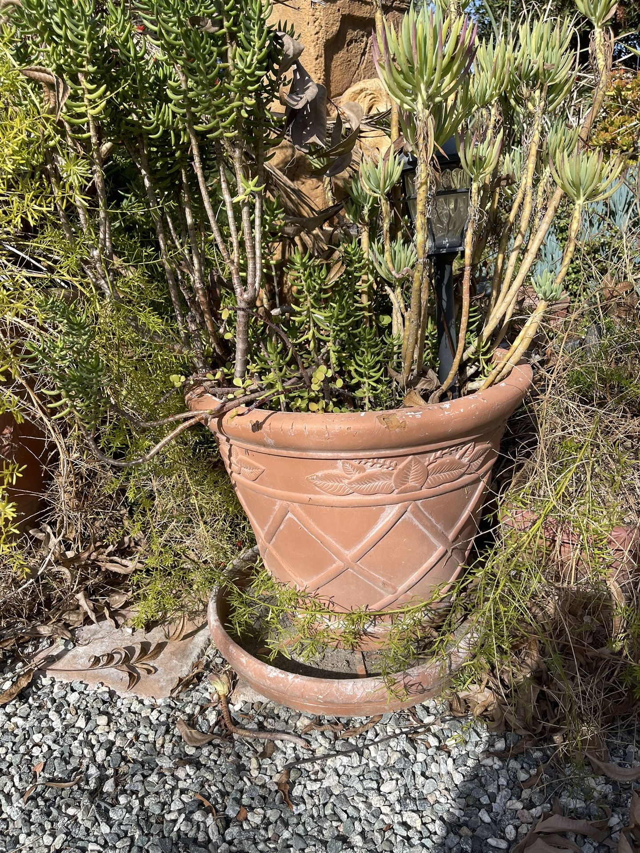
### The stepping stone seen at (131,651) and the terracotta planter pot seen at (367,490): which is further from the camera?
Options: the stepping stone | the terracotta planter pot
the stepping stone

### What distance separates the green succulent stem seen at (420,248) from the terracotta planter pot seen at (367,490)?
Options: 11.2 in | 5.7 in | 2.9 in
11.2 in

